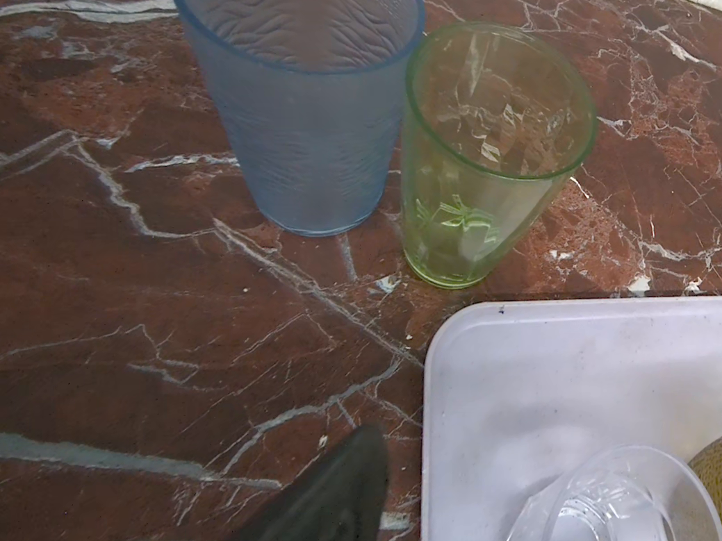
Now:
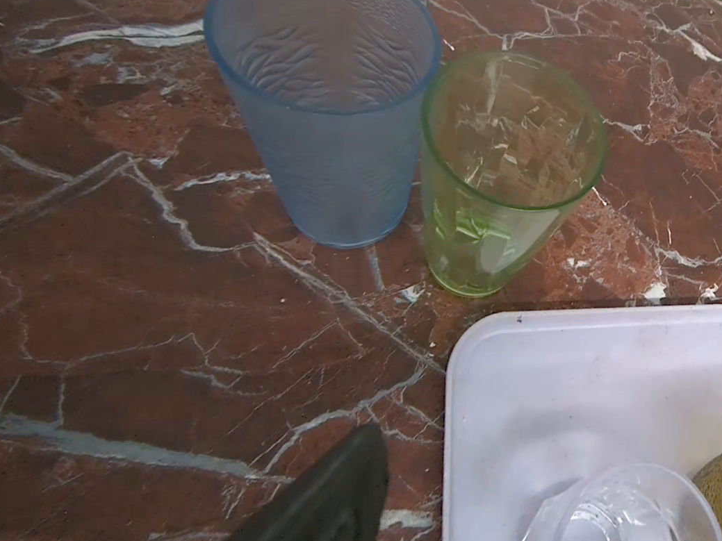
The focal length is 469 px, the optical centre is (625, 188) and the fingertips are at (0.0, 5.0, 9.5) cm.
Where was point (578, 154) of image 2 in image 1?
[563, 138]
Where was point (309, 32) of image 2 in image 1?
[282, 1]
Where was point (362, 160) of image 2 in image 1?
[339, 131]
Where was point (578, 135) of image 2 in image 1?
[561, 123]
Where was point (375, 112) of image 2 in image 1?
[356, 74]
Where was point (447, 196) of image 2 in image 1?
[431, 168]
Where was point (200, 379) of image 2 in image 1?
[150, 374]
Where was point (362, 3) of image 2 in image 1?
out of view
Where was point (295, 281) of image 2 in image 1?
[260, 270]
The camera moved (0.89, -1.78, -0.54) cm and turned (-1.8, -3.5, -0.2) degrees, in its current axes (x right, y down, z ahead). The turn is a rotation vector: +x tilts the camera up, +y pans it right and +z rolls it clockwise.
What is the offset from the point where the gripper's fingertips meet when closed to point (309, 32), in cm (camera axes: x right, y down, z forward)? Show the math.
In image 1: (282, 1)
Lens distortion: small
With the camera's turn undone = (282, 1) rotated by (1.8, 3.5, 0.2) degrees = (321, -9)
Shift in y = -9 - 32 = -41 px
Pixels from centre = -9 - 188 = -197 px
Depth = (focal length * move down - pixels from centre * move ahead) / shift = (469 * (-1.78) - (-197) * (-0.54)) / (-41) = (-834.82 - 106.38) / (-41) = -941.2 / (-41) = 23.0 cm
Right of the camera ≈ -15.5 cm
Down from the camera ≈ -7.2 cm
Offset = (right, down, depth) - fingertips = (-15.5, -7.2, 23.0) - (0.0, 5.0, 9.5) = (-15.5, -12.2, 13.5) cm
Would closing now pinch that exact spot? no
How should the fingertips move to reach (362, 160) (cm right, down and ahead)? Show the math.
In image 1: (339, 131)
Lens distortion: small
With the camera's turn undone = (339, 131) rotated by (1.8, 3.5, 0.2) degrees = (376, 117)
Shift in y = 117 - 160 = -43 px
Pixels from centre = 117 - 188 = -71 px
Depth = (focal length * move down - pixels from centre * move ahead) / shift = (469 * (-1.78) - (-71) * (-0.54)) / (-43) = (-834.82 - 38.34) / (-43) = -873.16 / (-43) = 20.3 cm
Right of the camera = (x - centre x) * depth / focal length = (362 - 625) * 20.3 / 469 = -11.4 cm
Down from the camera = (y - centre y) * depth / focal length = (160 - 188) * 20.3 / 469 = -1.2 cm
Offset = (right, down, depth) - fingertips = (-11.4, -1.2, 20.3) - (0.0, 5.0, 9.5) = (-11.4, -6.2, 10.8) cm
Would closing now pinch that exact spot? no
